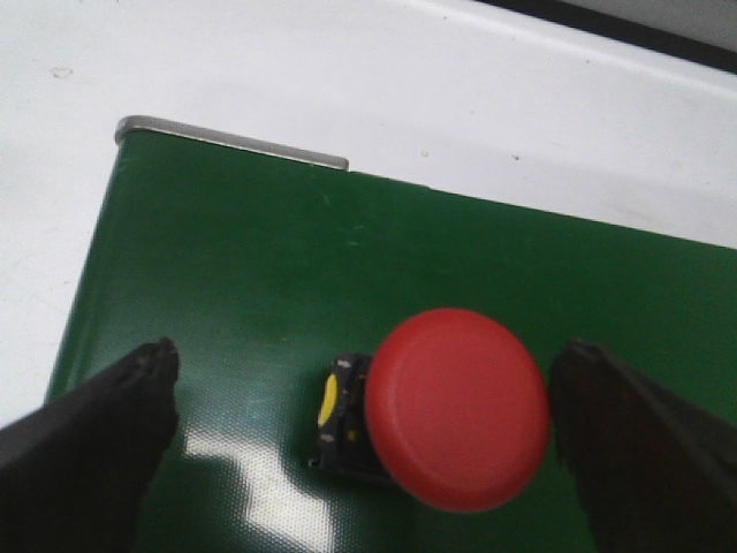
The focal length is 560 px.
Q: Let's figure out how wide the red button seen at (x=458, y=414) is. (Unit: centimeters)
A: Roughly 3.7 centimeters
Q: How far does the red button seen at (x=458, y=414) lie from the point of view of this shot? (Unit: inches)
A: Roughly 4.2 inches
